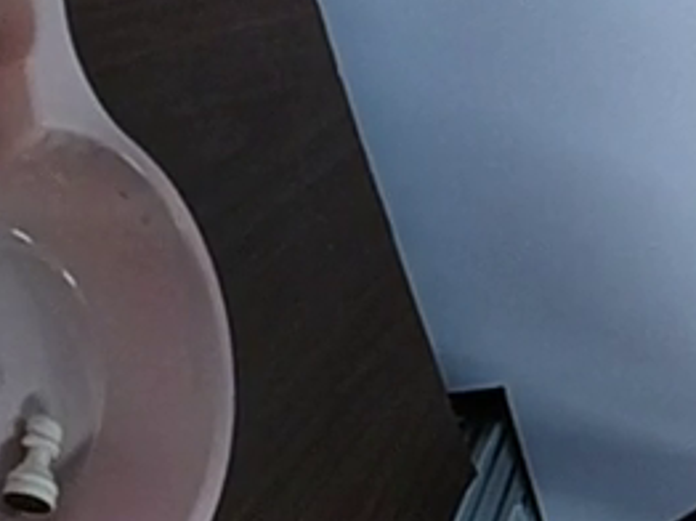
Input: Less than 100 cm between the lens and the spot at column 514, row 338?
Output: Yep
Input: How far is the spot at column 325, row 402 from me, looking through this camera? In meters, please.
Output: 0.434
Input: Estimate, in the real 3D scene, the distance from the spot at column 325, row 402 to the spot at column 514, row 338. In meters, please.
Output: 0.211
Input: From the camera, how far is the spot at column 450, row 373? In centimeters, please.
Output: 63.6
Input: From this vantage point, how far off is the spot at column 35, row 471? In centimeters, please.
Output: 24.4
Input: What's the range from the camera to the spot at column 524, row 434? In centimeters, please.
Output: 63.2
